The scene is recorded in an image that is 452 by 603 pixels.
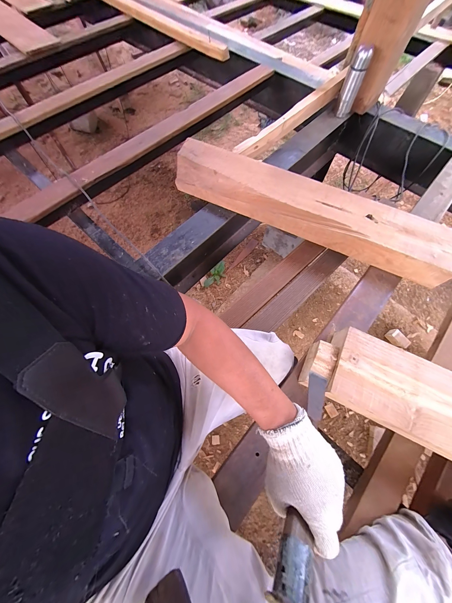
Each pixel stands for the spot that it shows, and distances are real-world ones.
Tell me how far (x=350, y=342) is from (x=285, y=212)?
1.319ft

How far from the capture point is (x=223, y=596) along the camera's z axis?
11.42 inches

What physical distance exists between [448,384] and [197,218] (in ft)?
2.520

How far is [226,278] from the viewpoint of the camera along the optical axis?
1.716m

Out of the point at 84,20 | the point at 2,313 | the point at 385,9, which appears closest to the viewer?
the point at 2,313

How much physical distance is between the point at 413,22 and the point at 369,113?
0.272 meters

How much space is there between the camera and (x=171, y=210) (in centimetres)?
199.5

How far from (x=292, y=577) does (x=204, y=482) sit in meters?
0.240

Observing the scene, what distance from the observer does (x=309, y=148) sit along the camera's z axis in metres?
0.912

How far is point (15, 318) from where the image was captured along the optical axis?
0.131m

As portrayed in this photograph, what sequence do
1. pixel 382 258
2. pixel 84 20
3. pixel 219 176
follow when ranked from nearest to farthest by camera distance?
pixel 382 258 < pixel 219 176 < pixel 84 20

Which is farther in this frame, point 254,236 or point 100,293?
point 254,236

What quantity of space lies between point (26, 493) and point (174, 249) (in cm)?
60.4

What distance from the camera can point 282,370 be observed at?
516 mm

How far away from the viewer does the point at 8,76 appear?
49.88 inches

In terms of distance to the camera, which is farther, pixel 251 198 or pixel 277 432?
pixel 251 198

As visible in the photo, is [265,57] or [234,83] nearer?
[234,83]

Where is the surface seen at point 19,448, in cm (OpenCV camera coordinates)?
(-13.0, 9.2, 13.5)

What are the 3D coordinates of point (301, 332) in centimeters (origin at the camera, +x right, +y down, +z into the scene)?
(53.6, 21.7, 152.5)

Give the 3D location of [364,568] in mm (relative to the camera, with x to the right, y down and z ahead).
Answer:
(224, 431, 348)

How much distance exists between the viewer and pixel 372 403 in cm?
43.3

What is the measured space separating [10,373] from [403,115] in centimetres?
160.8

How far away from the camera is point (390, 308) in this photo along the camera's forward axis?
1632 millimetres
